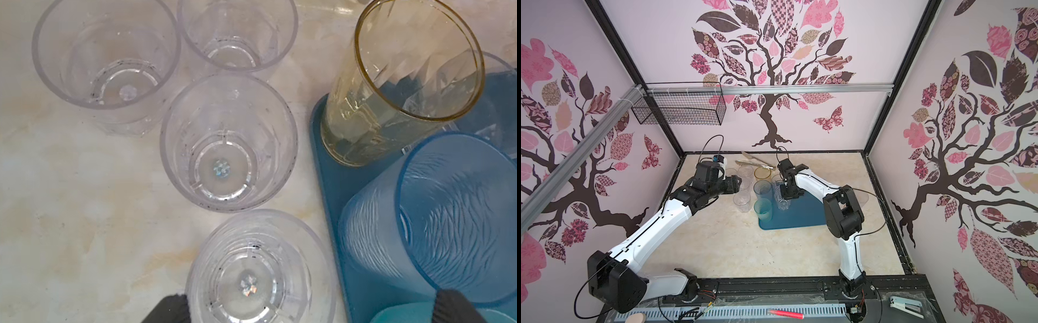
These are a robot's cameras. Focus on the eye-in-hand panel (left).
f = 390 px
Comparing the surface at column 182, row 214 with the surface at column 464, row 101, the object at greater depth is the surface at column 182, row 214.
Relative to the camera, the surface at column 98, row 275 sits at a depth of 304 millimeters.
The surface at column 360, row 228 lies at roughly 260 millimeters from the camera.
